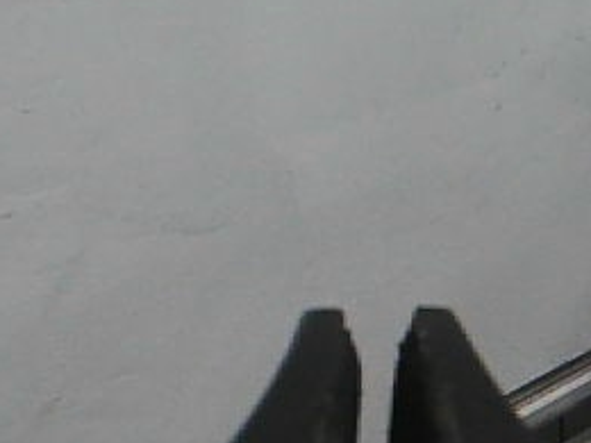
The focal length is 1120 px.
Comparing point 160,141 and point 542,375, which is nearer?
point 160,141

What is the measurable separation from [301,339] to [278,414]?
1.5 centimetres

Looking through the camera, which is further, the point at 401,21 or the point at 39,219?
the point at 401,21

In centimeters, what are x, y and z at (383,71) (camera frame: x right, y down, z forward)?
(2.6, -4.5, 33.4)

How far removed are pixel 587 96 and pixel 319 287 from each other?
0.385 ft

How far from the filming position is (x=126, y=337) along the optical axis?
0.33 meters

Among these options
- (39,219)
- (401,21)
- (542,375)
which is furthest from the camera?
(542,375)

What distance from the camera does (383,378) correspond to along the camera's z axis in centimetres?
38.5

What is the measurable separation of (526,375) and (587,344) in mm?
31

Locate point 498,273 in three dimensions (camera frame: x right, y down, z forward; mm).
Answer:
(71, 18, 394)

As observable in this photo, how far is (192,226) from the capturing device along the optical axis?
0.32m

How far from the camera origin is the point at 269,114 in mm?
320

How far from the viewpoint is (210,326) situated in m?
0.34

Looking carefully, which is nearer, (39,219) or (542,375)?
(39,219)

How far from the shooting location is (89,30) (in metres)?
0.28

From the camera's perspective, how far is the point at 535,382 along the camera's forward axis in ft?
1.40

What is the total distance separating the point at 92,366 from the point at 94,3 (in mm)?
103

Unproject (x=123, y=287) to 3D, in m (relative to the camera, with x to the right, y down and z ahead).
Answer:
(-0.047, 0.018, 0.318)

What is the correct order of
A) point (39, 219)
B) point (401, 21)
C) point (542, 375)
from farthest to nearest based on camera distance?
point (542, 375) → point (401, 21) → point (39, 219)

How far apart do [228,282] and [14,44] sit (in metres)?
0.10

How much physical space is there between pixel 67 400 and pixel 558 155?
0.593ft

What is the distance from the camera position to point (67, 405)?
0.33 meters

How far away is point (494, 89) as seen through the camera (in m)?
0.36
